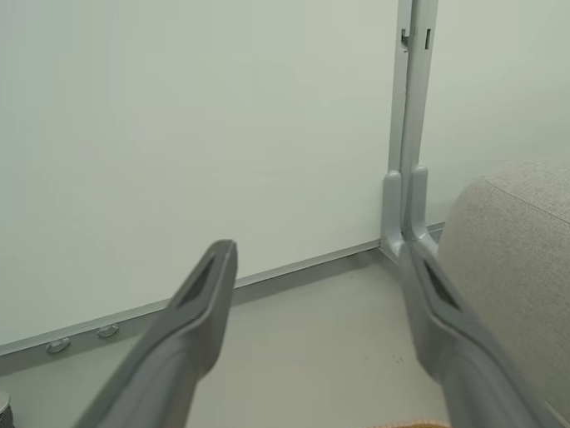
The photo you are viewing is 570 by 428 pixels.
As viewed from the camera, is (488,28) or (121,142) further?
(488,28)

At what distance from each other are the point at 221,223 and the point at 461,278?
405 millimetres

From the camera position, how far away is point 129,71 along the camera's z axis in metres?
0.582

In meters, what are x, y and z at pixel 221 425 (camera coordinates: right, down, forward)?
(-0.094, 0.320, 0.605)

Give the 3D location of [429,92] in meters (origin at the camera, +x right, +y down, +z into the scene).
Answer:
(0.278, -0.233, 0.778)

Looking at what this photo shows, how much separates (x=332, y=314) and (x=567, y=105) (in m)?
0.740

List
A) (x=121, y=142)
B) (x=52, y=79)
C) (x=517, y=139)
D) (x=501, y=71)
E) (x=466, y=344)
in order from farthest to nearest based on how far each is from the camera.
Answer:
(x=517, y=139) > (x=501, y=71) > (x=121, y=142) > (x=52, y=79) > (x=466, y=344)

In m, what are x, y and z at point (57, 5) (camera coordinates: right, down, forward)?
(-0.279, -0.257, 0.521)

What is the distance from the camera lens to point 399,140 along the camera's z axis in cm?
80.3

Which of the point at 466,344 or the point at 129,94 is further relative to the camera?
the point at 129,94

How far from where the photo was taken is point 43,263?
0.644 meters

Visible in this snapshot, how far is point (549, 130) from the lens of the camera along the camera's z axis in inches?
37.10

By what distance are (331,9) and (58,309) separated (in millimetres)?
657

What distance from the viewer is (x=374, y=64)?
2.344ft

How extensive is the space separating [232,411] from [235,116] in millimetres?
464

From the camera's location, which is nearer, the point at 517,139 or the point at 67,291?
the point at 67,291

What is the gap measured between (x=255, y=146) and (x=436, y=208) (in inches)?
18.13

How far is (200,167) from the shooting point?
2.218ft

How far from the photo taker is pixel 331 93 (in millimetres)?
707

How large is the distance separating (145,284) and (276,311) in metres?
0.260

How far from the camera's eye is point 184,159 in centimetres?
66.1

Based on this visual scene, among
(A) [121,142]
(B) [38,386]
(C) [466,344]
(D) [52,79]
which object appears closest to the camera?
(C) [466,344]

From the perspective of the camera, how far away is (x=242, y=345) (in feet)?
2.454
